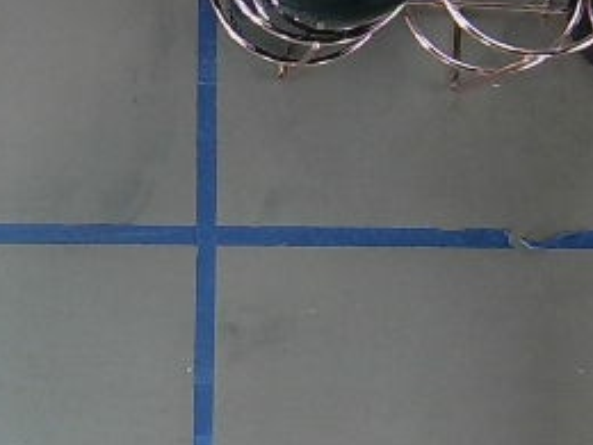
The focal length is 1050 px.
- Depth reading at the surface at (320, 295)?
- Its depth is about 54.0 centimeters.
- Estimate the camera's range to the surface at (559, 227).
- Depth: 55.6 centimeters.
- Report the depth value at the surface at (338, 49).
- It's about 49.1 centimeters away.
- Guess how far the surface at (217, 204) is from the lens.
- I'd say 53.3 centimeters.
